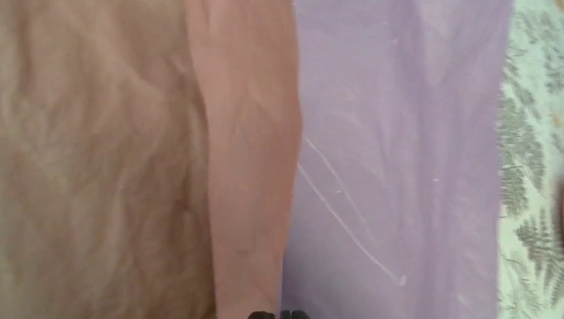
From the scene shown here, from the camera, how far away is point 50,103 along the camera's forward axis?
0.441 feet

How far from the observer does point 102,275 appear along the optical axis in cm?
12.8

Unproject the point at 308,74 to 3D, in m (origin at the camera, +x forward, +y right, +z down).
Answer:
(0.213, 0.013, -0.042)

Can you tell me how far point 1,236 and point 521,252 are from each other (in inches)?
11.87

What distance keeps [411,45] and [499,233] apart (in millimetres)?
137

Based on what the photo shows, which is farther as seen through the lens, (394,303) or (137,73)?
(394,303)

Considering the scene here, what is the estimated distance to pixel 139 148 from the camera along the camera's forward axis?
0.480ft

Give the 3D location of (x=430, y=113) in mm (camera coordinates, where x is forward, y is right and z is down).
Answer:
(271, 94, -29)

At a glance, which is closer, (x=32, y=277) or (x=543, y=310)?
(x=32, y=277)

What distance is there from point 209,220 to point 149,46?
0.069 m

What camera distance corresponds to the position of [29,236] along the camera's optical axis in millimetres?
121

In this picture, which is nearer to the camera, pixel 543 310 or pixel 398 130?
pixel 398 130

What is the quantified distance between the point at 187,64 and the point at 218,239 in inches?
2.75

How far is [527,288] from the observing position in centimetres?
28.0

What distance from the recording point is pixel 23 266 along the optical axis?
0.118 metres

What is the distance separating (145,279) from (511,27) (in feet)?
1.239

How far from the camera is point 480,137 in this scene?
11.70 inches

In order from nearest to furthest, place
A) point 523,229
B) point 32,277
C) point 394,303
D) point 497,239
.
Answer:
point 32,277 → point 394,303 → point 497,239 → point 523,229

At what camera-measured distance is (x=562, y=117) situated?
393 millimetres

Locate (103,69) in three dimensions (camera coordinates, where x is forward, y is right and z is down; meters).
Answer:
(0.148, -0.063, -0.031)

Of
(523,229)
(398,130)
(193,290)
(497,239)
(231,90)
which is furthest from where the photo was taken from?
(523,229)

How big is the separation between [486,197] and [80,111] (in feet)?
0.824

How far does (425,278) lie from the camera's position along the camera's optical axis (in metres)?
0.227
